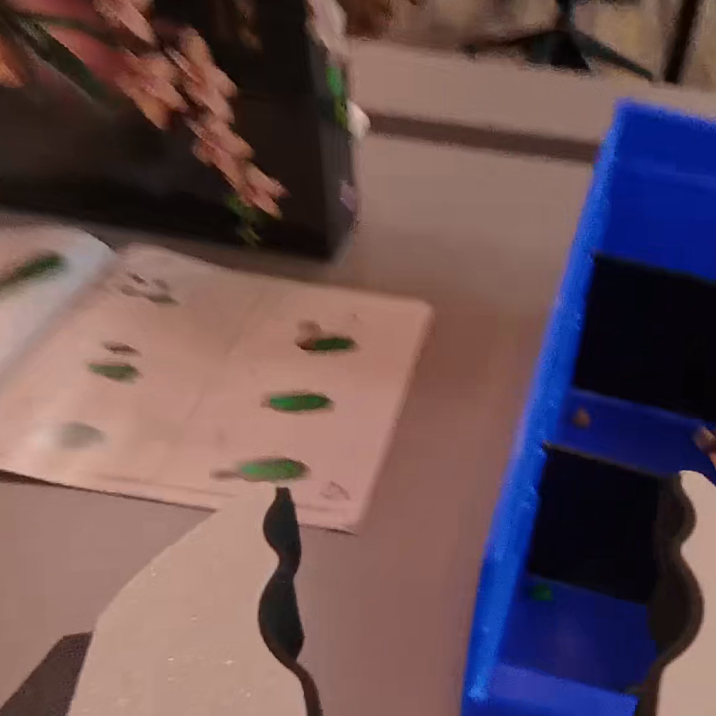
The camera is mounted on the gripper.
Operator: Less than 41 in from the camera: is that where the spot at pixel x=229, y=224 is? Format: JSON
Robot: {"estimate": true}
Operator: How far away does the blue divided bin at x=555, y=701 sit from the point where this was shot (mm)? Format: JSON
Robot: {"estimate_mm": 172}
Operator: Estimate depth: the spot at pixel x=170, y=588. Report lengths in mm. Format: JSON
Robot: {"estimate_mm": 96}
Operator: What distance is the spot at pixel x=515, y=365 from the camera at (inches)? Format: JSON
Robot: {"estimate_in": 15.2}
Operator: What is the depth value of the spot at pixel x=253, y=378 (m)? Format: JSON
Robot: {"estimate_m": 0.385}
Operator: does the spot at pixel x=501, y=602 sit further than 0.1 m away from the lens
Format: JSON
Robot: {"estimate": true}
